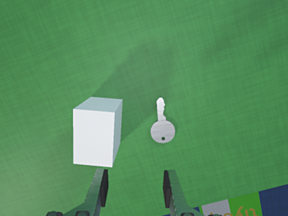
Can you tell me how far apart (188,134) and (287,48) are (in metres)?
0.125

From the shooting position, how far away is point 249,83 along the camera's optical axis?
20.8cm

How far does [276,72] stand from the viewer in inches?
8.07

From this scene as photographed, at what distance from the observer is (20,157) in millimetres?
234

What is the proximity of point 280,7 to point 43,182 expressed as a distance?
1.008ft

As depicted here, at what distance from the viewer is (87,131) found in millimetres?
169

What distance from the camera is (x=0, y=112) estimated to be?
222mm

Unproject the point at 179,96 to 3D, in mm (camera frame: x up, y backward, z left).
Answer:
(12, -213, -36)

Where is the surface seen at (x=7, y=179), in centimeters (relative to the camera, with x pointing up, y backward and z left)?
(-8.6, -24.2, 16.4)

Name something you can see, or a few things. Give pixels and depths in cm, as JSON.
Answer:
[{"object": "key", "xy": [162, 125], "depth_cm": 21.7}, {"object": "block", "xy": [97, 131], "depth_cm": 16.9}]

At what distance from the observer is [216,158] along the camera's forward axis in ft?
0.750

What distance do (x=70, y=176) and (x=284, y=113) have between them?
242mm

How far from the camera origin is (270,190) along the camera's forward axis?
9.35 inches

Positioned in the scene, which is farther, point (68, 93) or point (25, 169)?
point (25, 169)

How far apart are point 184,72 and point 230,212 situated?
175 millimetres

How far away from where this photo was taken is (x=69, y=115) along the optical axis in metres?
0.221
